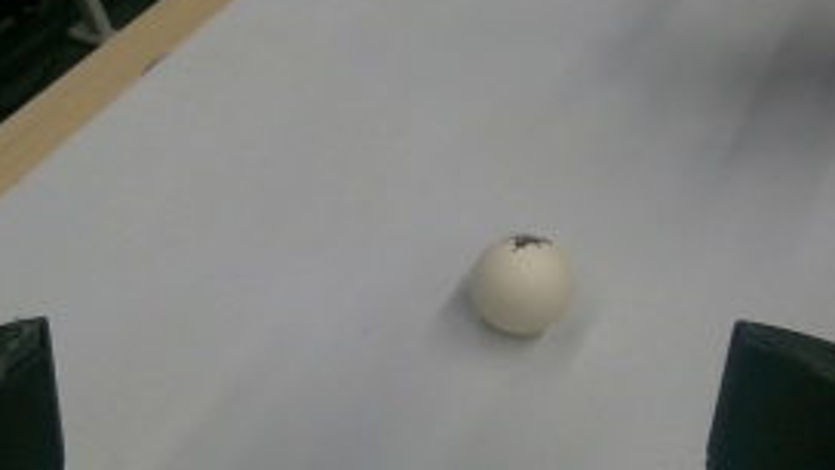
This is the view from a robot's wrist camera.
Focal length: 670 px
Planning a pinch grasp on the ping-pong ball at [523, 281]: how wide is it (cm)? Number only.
3.9
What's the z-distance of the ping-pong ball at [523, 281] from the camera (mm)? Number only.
254
